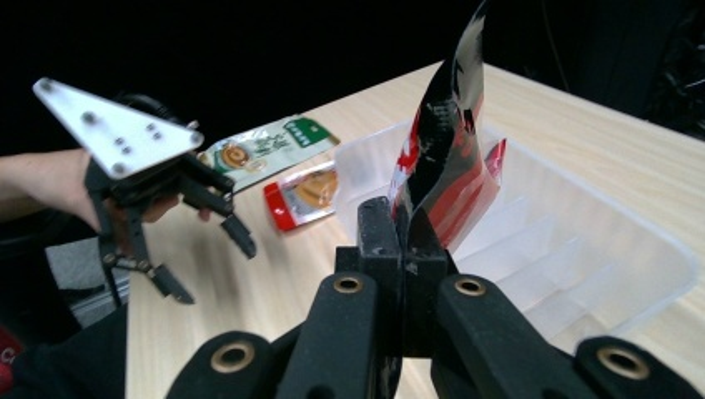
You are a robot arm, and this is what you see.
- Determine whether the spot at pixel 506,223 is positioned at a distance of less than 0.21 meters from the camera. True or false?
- False.
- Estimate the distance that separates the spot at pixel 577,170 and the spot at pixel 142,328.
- 0.465 meters.
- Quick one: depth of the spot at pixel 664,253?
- 0.206 meters.
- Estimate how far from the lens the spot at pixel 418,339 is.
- 0.078 meters.
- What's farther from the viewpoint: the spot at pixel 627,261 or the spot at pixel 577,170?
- The spot at pixel 577,170.
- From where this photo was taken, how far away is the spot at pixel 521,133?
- 0.458 meters.
